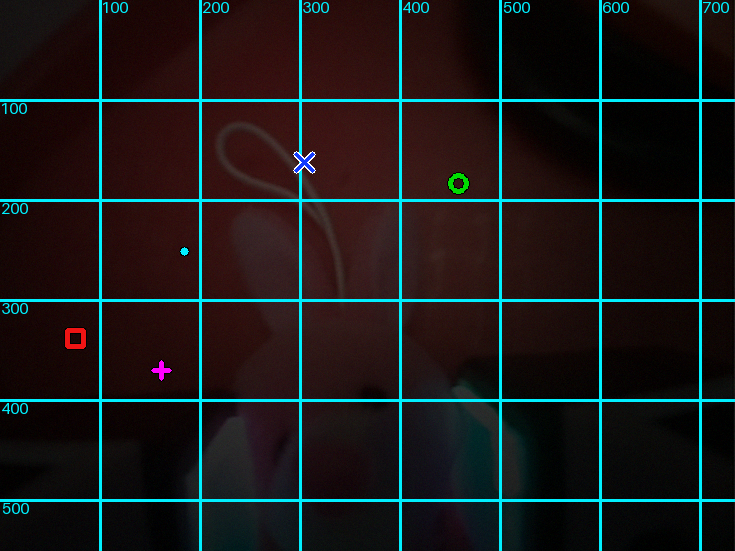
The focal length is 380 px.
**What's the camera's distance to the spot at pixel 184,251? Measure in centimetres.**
8.2 cm.

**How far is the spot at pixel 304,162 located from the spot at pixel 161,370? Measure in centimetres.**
5.4 cm.

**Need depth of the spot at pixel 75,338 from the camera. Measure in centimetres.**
8.3 cm.

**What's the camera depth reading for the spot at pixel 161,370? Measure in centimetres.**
7.8 cm.

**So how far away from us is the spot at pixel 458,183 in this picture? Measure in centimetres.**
7.5 cm.

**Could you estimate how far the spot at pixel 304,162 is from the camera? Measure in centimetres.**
8.1 cm.

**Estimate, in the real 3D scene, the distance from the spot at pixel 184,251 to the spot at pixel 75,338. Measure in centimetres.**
3.3 cm.

